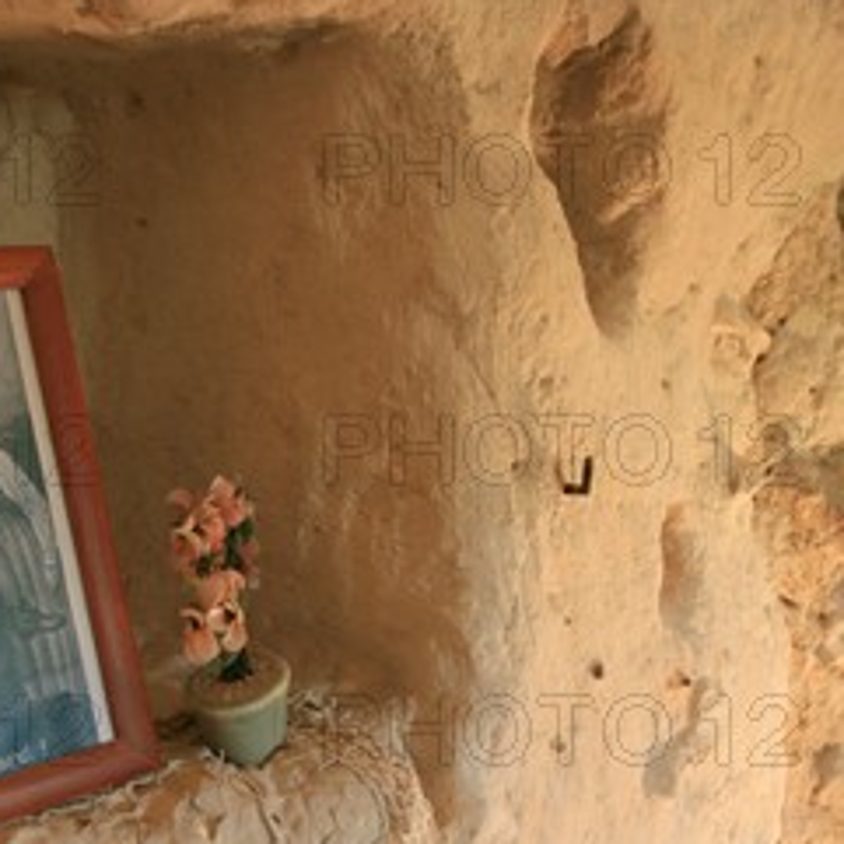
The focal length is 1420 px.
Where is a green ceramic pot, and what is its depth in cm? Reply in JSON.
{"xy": [243, 709], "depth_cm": 59.2}
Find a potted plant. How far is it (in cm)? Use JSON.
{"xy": [218, 625], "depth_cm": 58.0}
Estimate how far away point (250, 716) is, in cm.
59.5
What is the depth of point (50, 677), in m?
0.585
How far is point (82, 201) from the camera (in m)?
0.728
